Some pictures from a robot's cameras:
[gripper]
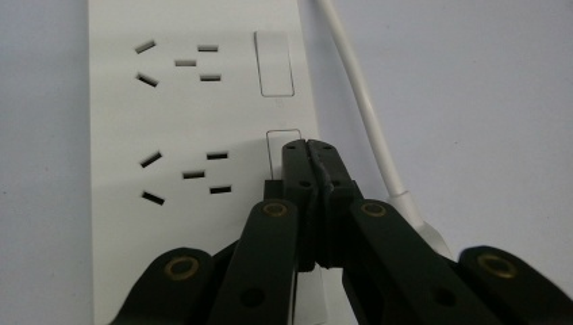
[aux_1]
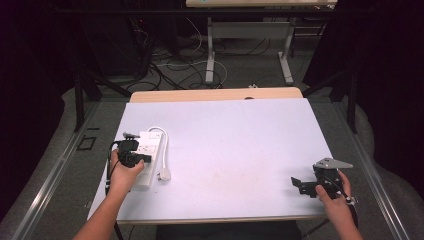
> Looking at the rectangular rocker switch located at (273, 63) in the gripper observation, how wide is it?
approx. 13mm
